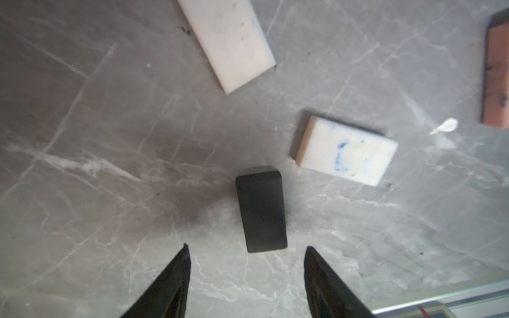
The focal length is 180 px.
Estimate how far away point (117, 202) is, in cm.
10.6
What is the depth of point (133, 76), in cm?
8.4
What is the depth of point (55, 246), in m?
0.116
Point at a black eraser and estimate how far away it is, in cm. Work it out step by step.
Pixel: (260, 211)
Opposite edges: (257, 172), (269, 251)
Size in the image = √((269 − 257)² + (251 − 172)²) = 80 px
Actual size ≈ 4.6 cm
Depth = focal length × actual size ÷ size in the image = 180 × 4.6 ÷ 80 = 10.3 cm
